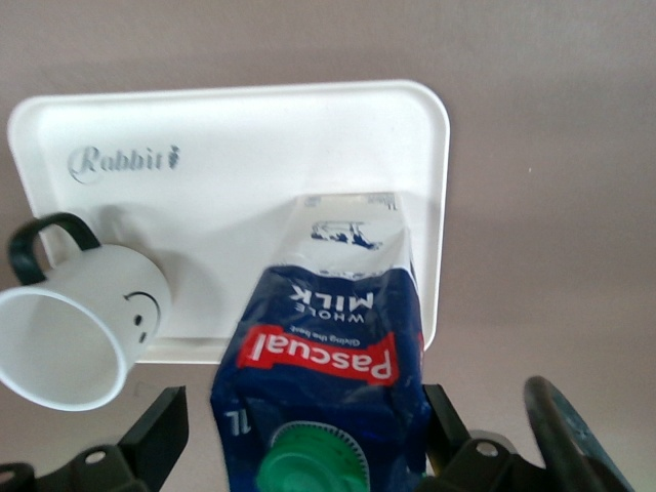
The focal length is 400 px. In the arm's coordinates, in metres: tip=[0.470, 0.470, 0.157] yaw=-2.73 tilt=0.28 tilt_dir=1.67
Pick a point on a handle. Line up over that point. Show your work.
Handle: pixel (24, 261)
Going straight down, the gripper lands at: (332, 247)
Error right in the image ≈ -0.196 m
Error up in the image ≈ 0.014 m (measured in the arm's xy plane; from this camera angle, the point appears below the landing spot)
Image right, in the arm's axes = (cos(yaw), sin(yaw)) = (cos(-2.73), sin(-2.73)) = (-0.916, -0.400)
Image up, in the arm's axes = (-sin(yaw), cos(yaw)) = (0.400, -0.916)
Move = error right × image right + error up × image up = -0.196 × (-0.916, -0.400) + 0.014 × (0.400, -0.916) = (0.185, 0.066) m
Target = tip + move = (0.470, 0.470) + (0.185, 0.066) = (0.655, 0.536) m
Distance to move = √(0.185² + 0.066²) = 0.196 m
Lined up to begin with (within 0.02 m)? 0.196 ≥ 0.02, so no
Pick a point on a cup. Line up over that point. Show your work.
Cup: pixel (78, 323)
Going straight down, the gripper lands at: (332, 247)
Error right in the image ≈ -0.186 m
Error up in the image ≈ -0.043 m
Image right, in the arm's axes = (cos(yaw), sin(yaw)) = (cos(-2.73), sin(-2.73)) = (-0.916, -0.400)
Image up, in the arm's axes = (-sin(yaw), cos(yaw)) = (0.400, -0.916)
Move = error right × image right + error up × image up = -0.186 × (-0.916, -0.400) + (-0.043) × (0.400, -0.916) = (0.153, 0.114) m
Target = tip + move = (0.470, 0.470) + (0.153, 0.114) = (0.623, 0.584) m
Distance to move = √(0.153² + 0.114²) = 0.191 m
Lined up to begin with (within 0.02 m)? 0.191 ≥ 0.02, so no
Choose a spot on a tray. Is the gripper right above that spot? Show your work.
Tray: pixel (188, 178)
Going straight down, the gripper lands at: (332, 247)
Error right in the image ≈ -0.107 m
Error up in the image ≈ 0.055 m
Image right, in the arm's axes = (cos(yaw), sin(yaw)) = (cos(-2.73), sin(-2.73)) = (-0.916, -0.400)
Image up, in the arm's axes = (-sin(yaw), cos(yaw)) = (0.400, -0.916)
Move = error right × image right + error up × image up = -0.107 × (-0.916, -0.400) + 0.055 × (0.400, -0.916) = (0.120, -0.008) m
Target = tip + move = (0.470, 0.470) + (0.120, -0.008) = (0.590, 0.462) m
Distance to move = √(0.120² + (-0.008)²) = 0.120 m
Lined up (within 0.02 m)? 0.120 ≥ 0.02, so no
